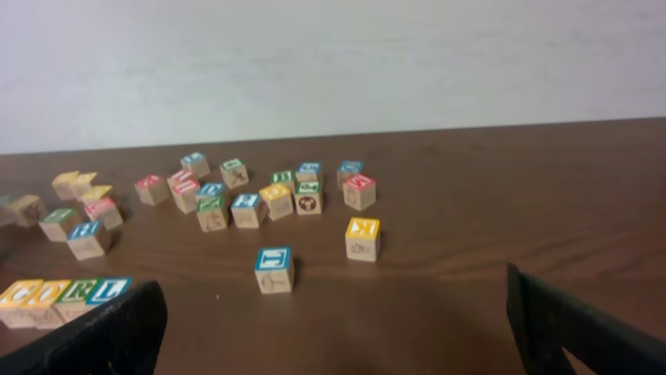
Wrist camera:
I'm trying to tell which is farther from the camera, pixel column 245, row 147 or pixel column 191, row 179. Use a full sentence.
Given pixel column 245, row 147 and pixel column 191, row 179, the farther one from the lens is pixel column 245, row 147.
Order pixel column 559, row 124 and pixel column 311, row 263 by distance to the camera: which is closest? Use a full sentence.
Comparing how far pixel column 559, row 124 and pixel column 311, row 263 are from the camera, the nearer is pixel column 311, row 263.
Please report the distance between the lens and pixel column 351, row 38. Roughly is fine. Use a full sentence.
The camera is separated from pixel column 351, row 38 by 54 cm.
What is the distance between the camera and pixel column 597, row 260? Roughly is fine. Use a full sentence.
The camera sees pixel column 597, row 260 at a depth of 31 cm.
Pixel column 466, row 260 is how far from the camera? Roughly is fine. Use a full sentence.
The scene depth at pixel column 466, row 260 is 32 cm.
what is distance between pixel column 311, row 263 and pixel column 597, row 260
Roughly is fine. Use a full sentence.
The distance separating pixel column 311, row 263 and pixel column 597, row 260 is roughly 27 cm.
